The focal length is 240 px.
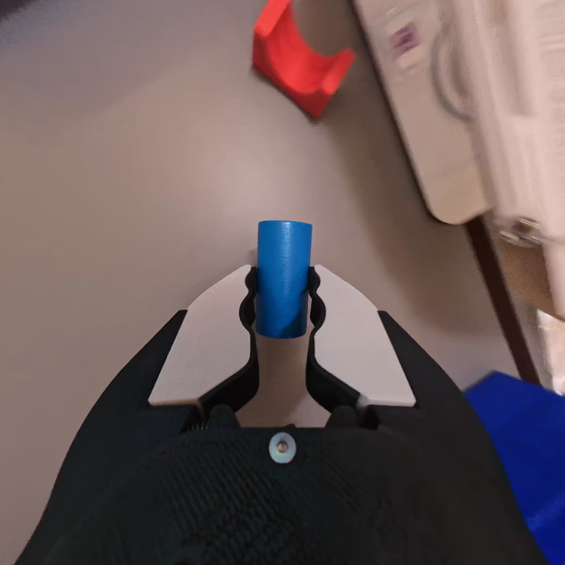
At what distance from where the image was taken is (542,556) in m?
0.04

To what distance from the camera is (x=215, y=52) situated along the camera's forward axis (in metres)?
0.17

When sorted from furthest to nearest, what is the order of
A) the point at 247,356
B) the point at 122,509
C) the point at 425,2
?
the point at 425,2 > the point at 247,356 > the point at 122,509

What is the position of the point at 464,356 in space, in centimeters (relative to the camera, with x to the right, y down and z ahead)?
(18.8, 7.7, 24.5)

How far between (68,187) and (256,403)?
0.22 m

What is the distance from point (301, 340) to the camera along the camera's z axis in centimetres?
21.2

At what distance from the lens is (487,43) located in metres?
0.09

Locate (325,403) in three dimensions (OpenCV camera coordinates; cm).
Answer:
(1.4, 3.8, 7.4)

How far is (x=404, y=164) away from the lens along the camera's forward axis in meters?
0.20

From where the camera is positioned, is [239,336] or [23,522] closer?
[239,336]

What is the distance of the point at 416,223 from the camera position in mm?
215

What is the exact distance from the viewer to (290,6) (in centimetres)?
14.7

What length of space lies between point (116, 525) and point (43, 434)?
0.23 meters

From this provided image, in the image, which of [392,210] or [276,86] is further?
[392,210]

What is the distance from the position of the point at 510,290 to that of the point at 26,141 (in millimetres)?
425

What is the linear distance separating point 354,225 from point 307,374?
0.16m

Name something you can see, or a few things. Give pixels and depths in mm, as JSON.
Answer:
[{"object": "red cradle block", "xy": [298, 66], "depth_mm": 169}, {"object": "blue cylinder", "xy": [283, 278], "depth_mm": 122}]

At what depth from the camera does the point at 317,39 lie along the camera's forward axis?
0.18 meters
